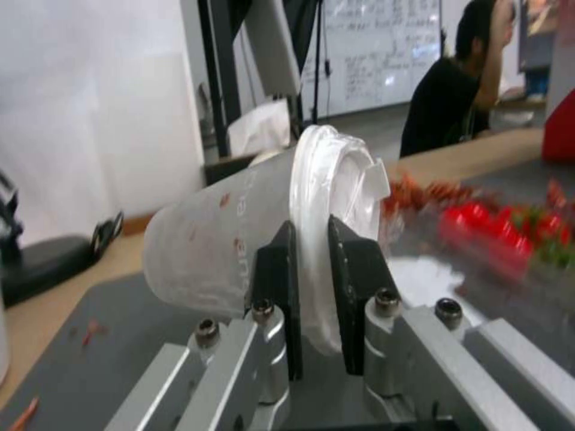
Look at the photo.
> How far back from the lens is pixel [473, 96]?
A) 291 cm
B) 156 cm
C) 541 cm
B)
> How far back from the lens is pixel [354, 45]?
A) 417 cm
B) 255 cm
B)
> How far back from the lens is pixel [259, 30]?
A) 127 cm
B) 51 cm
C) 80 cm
A)
